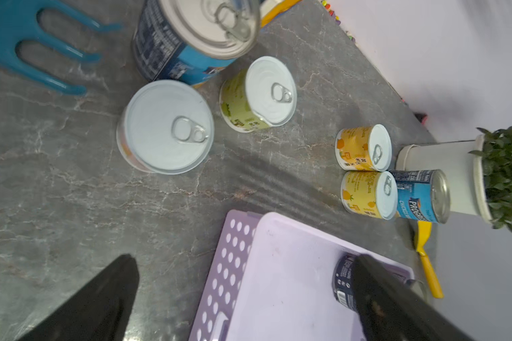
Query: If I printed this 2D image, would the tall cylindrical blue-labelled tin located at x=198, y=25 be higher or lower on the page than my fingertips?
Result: Higher.
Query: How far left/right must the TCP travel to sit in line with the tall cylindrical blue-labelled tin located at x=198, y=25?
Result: Left by 3.0 centimetres.
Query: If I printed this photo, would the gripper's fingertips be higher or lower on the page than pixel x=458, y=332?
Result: Higher.
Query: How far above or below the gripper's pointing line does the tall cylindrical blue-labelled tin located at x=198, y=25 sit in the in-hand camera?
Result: Up by 8.2 centimetres.
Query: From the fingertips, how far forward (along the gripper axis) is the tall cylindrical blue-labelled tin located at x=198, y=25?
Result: 11.5 centimetres.
